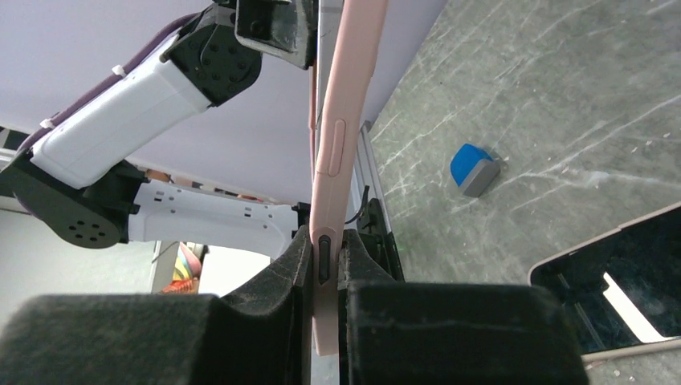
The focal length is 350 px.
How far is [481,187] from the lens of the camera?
375 millimetres

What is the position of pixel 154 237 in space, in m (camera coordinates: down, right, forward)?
(0.055, -0.231, 0.417)

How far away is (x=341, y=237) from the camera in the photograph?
12.3cm

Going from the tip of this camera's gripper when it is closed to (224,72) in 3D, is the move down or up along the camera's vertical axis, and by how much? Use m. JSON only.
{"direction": "up", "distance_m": 0.116}

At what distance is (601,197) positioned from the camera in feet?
0.87

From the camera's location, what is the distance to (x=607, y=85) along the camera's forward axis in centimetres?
28.0

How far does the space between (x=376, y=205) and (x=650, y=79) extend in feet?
1.28

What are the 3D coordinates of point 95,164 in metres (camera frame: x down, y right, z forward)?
(-0.026, -0.248, 0.341)

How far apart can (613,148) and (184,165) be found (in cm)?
77.4

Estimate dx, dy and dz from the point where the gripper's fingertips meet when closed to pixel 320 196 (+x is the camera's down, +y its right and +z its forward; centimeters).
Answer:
(-1.7, -0.3, -3.3)

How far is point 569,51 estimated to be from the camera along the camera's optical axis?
31.8cm

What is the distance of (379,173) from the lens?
24.25 inches

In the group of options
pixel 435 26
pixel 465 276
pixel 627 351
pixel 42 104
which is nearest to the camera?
pixel 627 351

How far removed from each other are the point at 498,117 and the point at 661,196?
0.18 meters

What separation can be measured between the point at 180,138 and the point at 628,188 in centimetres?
74.5

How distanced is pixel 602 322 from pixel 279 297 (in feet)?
0.83

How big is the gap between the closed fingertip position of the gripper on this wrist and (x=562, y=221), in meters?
0.23

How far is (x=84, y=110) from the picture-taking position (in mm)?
319

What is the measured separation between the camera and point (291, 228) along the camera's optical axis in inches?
18.64

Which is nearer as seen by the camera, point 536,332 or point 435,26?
point 536,332

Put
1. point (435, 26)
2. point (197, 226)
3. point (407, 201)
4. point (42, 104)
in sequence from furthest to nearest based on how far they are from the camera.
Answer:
point (42, 104)
point (435, 26)
point (407, 201)
point (197, 226)

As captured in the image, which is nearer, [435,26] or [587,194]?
[587,194]

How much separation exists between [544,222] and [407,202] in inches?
8.91

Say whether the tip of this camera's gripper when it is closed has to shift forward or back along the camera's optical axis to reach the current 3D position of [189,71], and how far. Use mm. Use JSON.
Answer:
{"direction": "forward", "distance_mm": 137}

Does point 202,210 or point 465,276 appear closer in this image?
point 465,276

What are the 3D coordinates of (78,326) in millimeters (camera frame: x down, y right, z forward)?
(13, -25, 32)

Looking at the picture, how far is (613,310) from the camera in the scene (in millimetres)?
229
